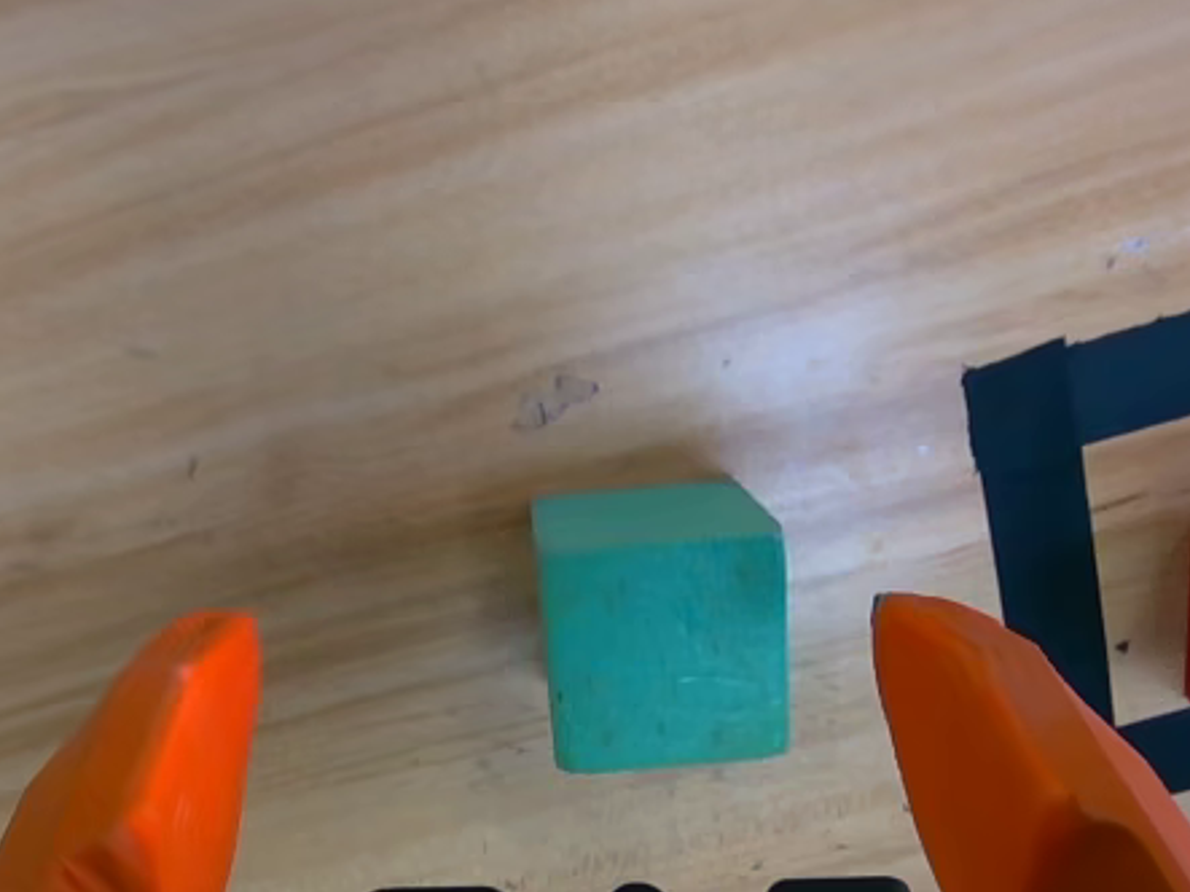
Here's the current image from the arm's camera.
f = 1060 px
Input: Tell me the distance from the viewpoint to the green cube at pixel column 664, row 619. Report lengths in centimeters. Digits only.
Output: 17.3
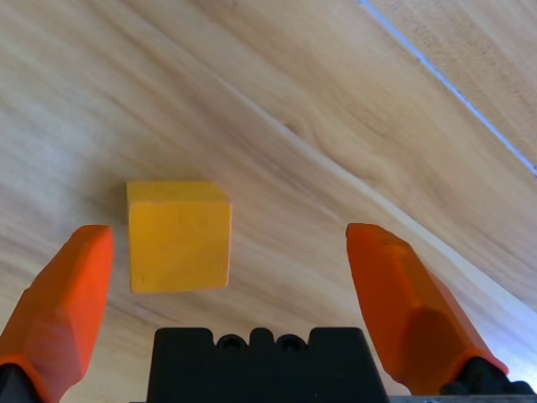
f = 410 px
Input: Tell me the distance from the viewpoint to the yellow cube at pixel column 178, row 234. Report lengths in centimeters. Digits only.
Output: 16.0
